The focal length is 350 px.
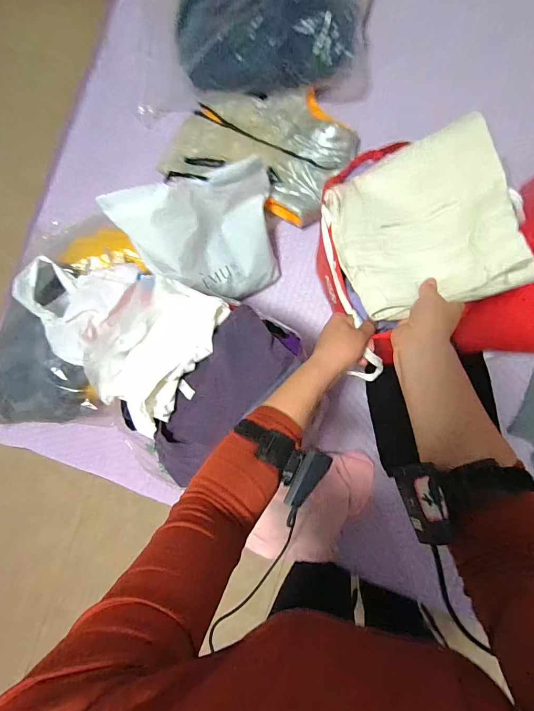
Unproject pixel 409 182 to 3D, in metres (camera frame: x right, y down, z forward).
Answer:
(0.188, -0.228, 0.478)

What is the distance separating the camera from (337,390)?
2.607 ft

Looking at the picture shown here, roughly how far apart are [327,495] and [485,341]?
0.437 m

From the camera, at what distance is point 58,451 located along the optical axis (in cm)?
88.7

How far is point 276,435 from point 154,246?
0.507m

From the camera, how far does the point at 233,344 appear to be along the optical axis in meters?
0.532

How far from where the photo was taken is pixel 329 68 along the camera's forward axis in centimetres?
76.2

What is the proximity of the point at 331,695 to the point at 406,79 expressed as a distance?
5.529 ft

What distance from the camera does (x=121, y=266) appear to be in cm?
75.6

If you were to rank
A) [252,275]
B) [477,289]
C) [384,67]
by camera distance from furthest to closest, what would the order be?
[384,67] → [252,275] → [477,289]

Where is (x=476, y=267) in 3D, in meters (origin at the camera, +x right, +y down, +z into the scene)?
(0.248, -0.103, 0.422)

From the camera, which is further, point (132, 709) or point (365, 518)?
point (365, 518)

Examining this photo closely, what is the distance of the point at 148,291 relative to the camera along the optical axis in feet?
1.998

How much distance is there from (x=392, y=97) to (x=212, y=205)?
1061 mm

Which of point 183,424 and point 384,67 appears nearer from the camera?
point 183,424

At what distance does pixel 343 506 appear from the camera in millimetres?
734

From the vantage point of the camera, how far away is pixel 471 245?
16.98 inches

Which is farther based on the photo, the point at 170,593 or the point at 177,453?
the point at 177,453

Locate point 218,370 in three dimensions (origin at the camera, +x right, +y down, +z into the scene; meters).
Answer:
(-0.072, 0.024, 0.530)

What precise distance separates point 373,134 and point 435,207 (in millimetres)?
1173

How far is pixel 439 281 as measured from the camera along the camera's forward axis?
17.46 inches

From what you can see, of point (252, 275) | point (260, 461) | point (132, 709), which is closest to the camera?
point (132, 709)

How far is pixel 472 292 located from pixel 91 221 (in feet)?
2.946
